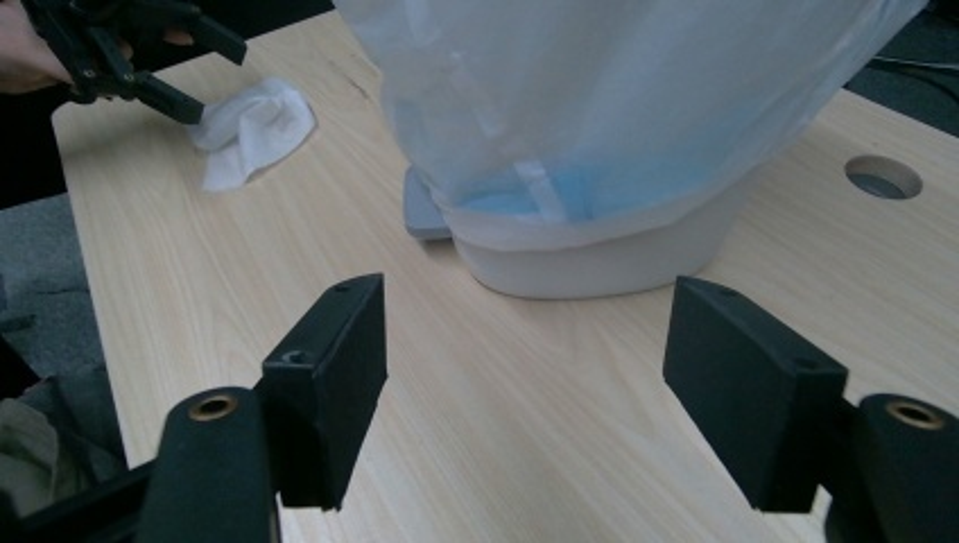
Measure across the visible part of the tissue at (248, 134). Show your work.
Physical size: about 10.0 cm
Opposite edges: (206, 154), (308, 106)
Apparent size = sqrt((308 - 206)^2 + (154 - 106)^2) = 113 px
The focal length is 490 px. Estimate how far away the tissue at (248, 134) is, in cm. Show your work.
Distance from the camera = focal length * physical size / apparent size = 490 * 10.0 / 113 = 43.4 cm
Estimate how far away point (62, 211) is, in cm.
140.2
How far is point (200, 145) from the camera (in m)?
0.433
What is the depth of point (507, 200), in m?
0.234
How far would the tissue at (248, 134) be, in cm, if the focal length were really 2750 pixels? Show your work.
Distance from the camera = focal length * physical size / apparent size = 2750 * 10.0 / 113 = 243.4 cm
